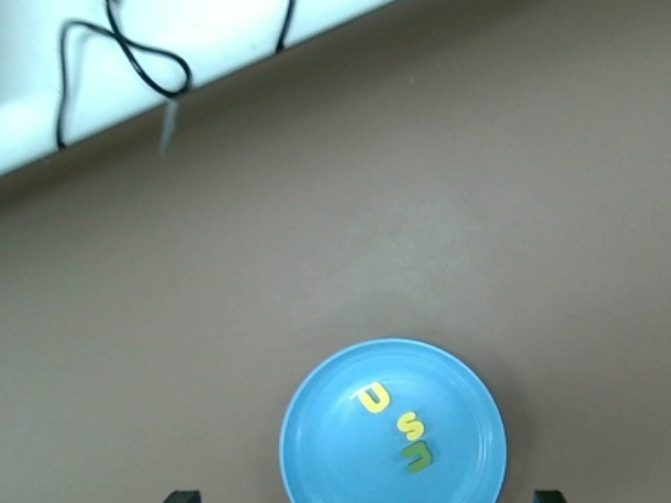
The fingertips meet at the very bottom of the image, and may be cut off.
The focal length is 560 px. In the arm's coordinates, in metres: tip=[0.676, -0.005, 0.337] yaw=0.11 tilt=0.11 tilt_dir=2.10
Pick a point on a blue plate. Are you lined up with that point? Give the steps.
Blue plate: pixel (392, 448)
Going straight down, the gripper lands at: (411, 363)
Gap right in the picture ≈ -0.019 m
Gap up in the picture ≈ -0.076 m
Picture right, in the arm's axes = (cos(yaw), sin(yaw)) = (cos(0.11), sin(0.11)) = (0.994, 0.110)
Picture up, in the arm's axes = (-sin(yaw), cos(yaw)) = (-0.110, 0.994)
Move = gap right × picture right + gap up × picture up = -0.019 × (0.994, 0.110) + (-0.076) × (-0.110, 0.994) = (-0.011, -0.078) m
New position = tip + move = (0.676, -0.005) + (-0.011, -0.078) = (0.665, -0.083) m
Distance to move = √((-0.011)² + (-0.078)²) = 0.079 m
Lined up (within 0.02 m)? 0.079 ≥ 0.02, so no
